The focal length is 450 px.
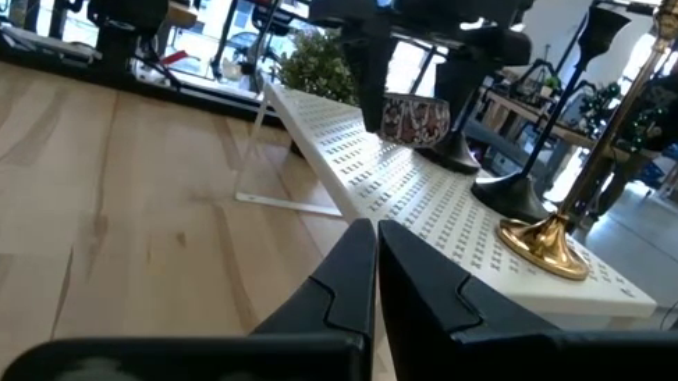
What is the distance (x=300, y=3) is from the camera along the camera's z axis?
3315 millimetres

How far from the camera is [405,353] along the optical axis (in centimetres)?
8.2

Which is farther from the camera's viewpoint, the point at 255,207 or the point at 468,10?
the point at 255,207

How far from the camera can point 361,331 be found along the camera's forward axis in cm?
6.0

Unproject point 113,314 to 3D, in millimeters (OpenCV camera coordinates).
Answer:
(-150, 82, 304)

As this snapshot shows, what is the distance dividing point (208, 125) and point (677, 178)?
4.004 m

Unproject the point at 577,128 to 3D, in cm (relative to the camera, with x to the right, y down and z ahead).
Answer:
(120.5, -31.4, 227.6)

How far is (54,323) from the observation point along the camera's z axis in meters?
0.281

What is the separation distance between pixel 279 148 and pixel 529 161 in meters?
0.411

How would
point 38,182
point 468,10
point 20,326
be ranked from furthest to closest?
point 38,182, point 468,10, point 20,326

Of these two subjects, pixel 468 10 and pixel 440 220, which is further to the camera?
pixel 468 10

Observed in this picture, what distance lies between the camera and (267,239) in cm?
45.8

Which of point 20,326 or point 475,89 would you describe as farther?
point 475,89

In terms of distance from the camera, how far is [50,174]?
0.412 meters

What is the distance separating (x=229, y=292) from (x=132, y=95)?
0.418 meters

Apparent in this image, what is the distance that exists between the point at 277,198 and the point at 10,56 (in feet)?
1.336

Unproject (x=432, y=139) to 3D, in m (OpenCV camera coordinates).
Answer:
(0.068, -0.037, 0.332)

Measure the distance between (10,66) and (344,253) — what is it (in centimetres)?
67.7

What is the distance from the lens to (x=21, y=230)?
0.338m

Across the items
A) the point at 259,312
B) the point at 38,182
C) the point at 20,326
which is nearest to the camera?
the point at 20,326

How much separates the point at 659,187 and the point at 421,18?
13.458 feet

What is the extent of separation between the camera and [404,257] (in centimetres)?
8.4

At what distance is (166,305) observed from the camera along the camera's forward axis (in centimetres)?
33.0
